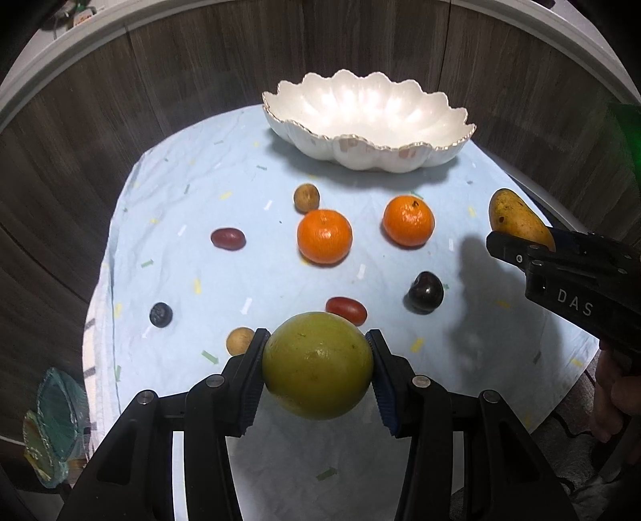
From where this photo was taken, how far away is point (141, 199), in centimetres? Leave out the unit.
25.8
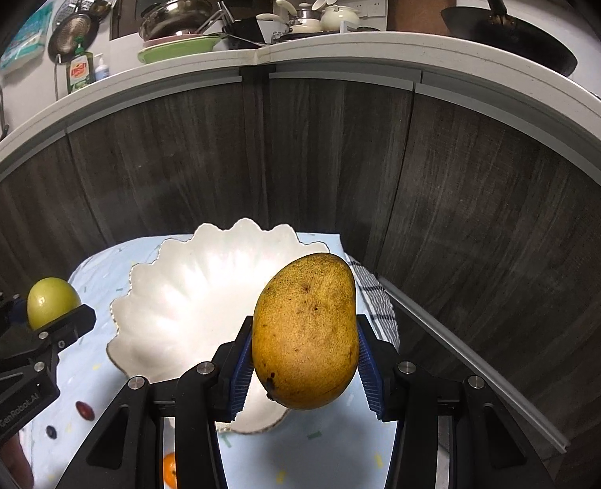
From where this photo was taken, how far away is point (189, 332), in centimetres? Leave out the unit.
27.4
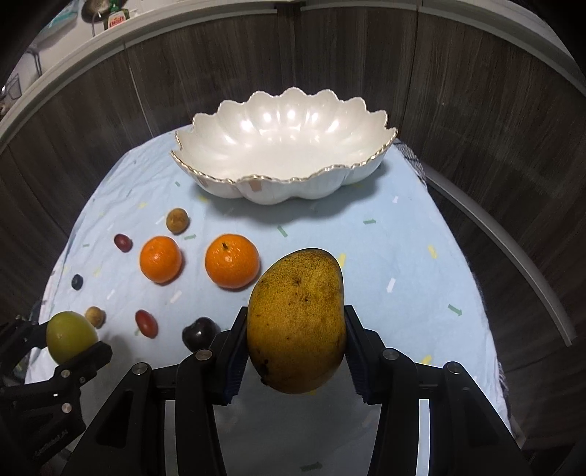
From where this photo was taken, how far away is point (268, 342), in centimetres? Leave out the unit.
8.6
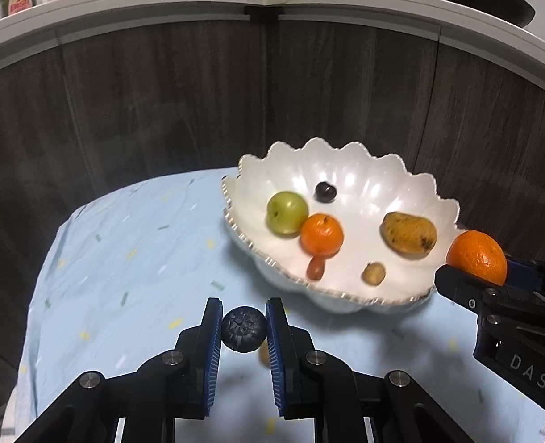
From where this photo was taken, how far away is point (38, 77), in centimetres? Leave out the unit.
24.5
